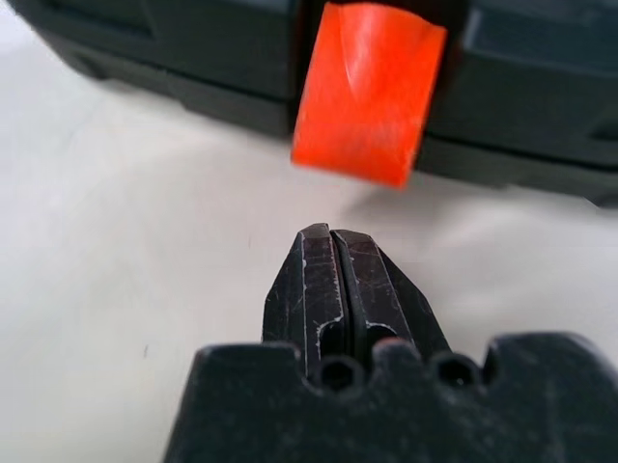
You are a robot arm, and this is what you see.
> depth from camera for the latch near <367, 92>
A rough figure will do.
The depth is 8 centimeters.
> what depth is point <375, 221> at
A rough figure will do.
I'd estimate 13 centimeters.
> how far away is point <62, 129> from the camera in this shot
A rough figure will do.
Approximately 14 centimeters.
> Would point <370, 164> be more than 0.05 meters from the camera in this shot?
yes
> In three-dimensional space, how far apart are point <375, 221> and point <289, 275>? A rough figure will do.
Straight line: 6 centimeters.
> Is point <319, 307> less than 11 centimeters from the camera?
yes
